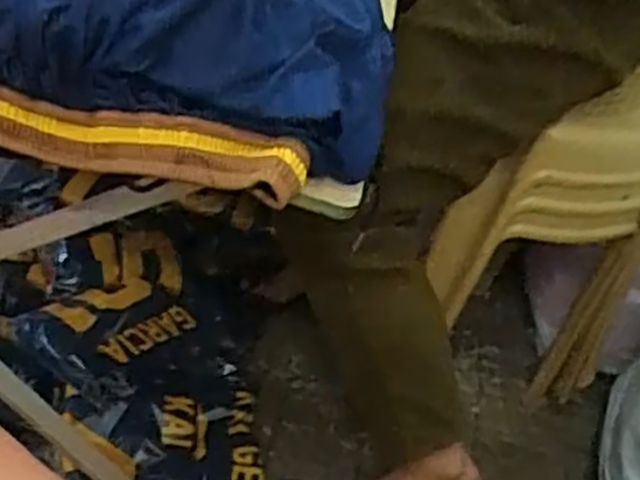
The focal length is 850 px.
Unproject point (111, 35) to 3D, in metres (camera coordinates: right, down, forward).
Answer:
(-0.142, -0.138, 0.573)

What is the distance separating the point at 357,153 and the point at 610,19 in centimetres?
43.8

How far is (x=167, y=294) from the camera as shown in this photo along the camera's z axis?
1248 millimetres

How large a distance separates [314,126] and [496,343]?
0.956m

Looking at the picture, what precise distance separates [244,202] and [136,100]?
75.9 centimetres

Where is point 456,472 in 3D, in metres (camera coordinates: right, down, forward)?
(0.164, 0.287, 1.070)

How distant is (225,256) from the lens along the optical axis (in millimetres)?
1397

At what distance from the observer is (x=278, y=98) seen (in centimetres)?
59.5

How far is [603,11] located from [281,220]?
57.2 centimetres

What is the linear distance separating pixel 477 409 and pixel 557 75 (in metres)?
0.613

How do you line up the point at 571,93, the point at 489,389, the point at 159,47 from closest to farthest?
the point at 159,47, the point at 571,93, the point at 489,389

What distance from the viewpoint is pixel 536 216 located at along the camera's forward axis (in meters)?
1.055

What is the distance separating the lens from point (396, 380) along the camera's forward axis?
1.195 meters

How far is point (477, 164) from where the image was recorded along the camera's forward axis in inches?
38.68

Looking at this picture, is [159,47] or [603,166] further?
[603,166]

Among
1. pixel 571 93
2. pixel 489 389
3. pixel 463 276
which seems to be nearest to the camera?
pixel 571 93

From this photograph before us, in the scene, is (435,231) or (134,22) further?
(435,231)

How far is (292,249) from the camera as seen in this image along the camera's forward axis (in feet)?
4.430

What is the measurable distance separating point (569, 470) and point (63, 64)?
0.954m

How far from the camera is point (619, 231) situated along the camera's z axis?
1124 mm

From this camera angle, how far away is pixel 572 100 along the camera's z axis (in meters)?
0.977

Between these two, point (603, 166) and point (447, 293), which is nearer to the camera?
point (603, 166)

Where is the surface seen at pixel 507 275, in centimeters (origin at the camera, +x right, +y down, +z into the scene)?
(31.1, 6.4, 152.4)
